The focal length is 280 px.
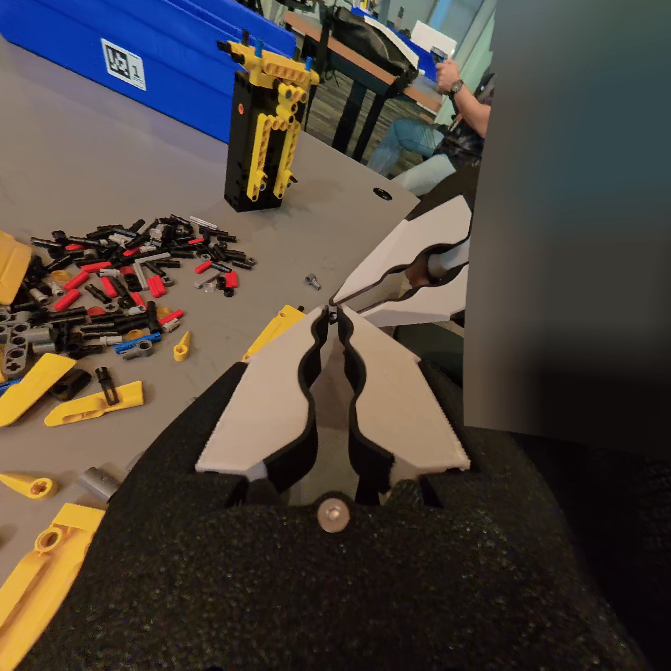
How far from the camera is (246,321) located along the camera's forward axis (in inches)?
8.27

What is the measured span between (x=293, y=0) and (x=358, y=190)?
4.623 m

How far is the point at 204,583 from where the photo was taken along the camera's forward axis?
0.143 feet

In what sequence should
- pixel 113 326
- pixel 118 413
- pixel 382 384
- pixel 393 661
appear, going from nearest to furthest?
pixel 393 661
pixel 382 384
pixel 118 413
pixel 113 326

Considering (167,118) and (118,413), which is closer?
(118,413)

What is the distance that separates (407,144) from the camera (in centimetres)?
176.5

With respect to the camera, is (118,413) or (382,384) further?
(118,413)

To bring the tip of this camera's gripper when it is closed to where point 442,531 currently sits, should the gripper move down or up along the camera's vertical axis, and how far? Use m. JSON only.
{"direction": "down", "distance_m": 0.049}

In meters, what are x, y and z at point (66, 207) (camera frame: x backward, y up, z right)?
(-0.210, 0.095, -0.201)

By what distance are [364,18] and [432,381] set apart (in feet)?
5.595

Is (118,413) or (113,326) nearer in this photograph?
(118,413)

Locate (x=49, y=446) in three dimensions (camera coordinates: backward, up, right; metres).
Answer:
(-0.129, -0.051, -0.131)

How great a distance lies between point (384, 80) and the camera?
120.0cm

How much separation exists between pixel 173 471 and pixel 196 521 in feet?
0.045

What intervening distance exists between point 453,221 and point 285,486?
0.167 m

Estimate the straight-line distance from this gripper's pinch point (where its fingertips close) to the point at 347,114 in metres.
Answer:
1.652

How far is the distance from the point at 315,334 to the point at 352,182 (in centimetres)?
40.5

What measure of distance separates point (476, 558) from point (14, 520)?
16.8 centimetres

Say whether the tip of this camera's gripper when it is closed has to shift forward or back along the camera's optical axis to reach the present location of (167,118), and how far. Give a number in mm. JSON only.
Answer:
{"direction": "forward", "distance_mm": 190}

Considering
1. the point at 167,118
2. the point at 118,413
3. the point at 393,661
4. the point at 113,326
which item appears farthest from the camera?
the point at 167,118

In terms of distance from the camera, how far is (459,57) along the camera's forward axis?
16.294 feet

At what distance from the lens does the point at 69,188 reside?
22.2 cm

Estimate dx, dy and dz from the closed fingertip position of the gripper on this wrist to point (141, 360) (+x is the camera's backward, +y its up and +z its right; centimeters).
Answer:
(-1.3, -2.9, -11.4)

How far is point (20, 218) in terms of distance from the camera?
191 mm

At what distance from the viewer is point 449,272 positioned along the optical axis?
0.177m

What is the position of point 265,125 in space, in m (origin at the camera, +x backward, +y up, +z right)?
(-0.230, 0.172, -0.057)

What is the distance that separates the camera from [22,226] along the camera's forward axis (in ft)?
0.616
